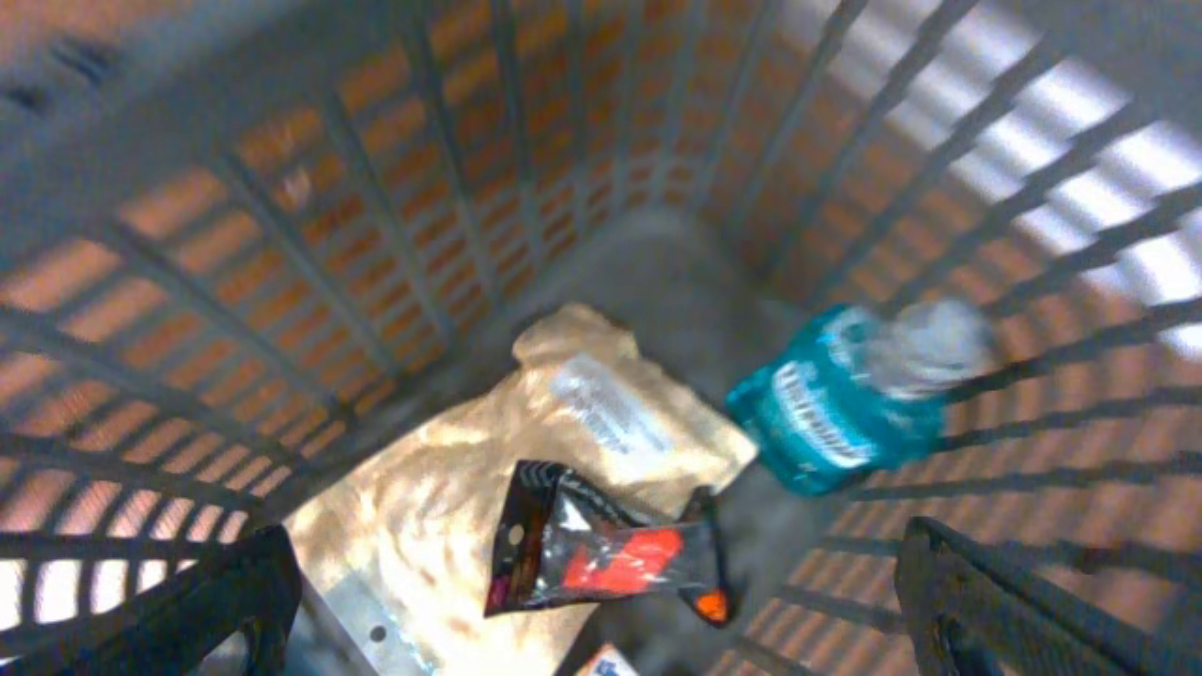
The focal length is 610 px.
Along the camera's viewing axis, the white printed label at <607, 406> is 36.8 cm out.
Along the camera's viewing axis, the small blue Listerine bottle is 28.0 cm out.
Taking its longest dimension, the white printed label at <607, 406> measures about 8.1 cm.
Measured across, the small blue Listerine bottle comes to 7.8 cm.
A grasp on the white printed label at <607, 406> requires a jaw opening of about 3.6 cm.
